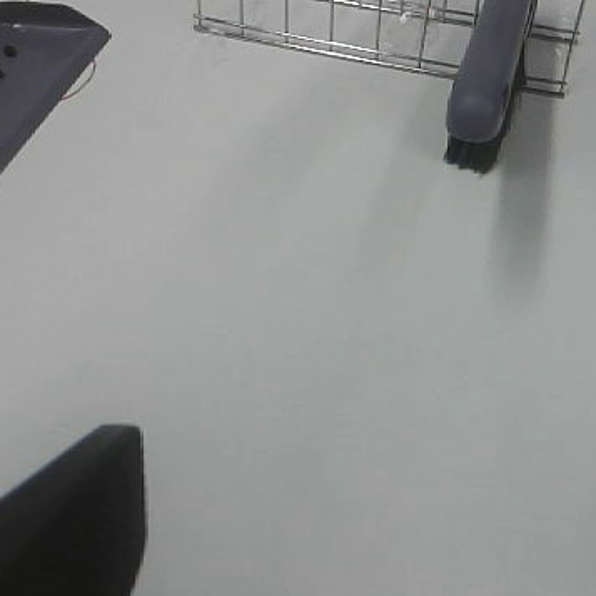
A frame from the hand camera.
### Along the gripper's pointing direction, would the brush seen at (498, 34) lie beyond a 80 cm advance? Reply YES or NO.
NO

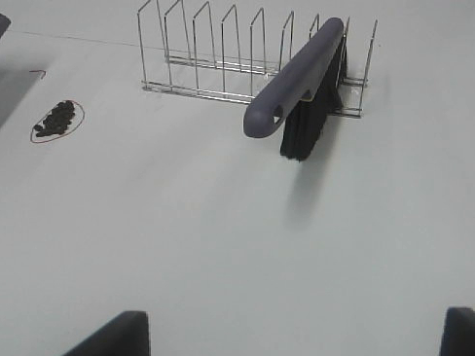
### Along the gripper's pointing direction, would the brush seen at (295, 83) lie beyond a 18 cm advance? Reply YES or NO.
YES

